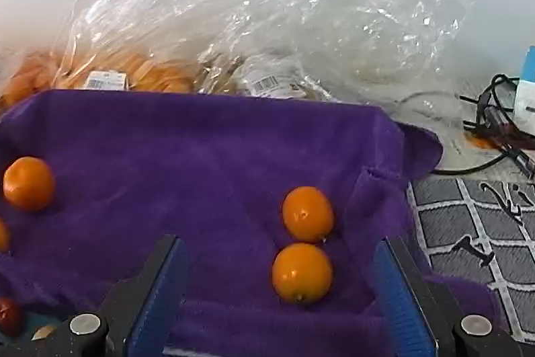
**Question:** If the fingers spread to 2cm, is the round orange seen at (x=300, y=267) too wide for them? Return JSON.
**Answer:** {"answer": true}

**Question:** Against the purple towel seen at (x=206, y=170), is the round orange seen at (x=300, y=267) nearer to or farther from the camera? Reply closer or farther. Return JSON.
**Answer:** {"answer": "closer"}

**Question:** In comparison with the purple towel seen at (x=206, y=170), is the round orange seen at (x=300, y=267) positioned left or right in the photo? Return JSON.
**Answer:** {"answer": "right"}

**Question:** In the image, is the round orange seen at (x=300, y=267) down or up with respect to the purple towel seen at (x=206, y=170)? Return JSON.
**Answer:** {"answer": "down"}

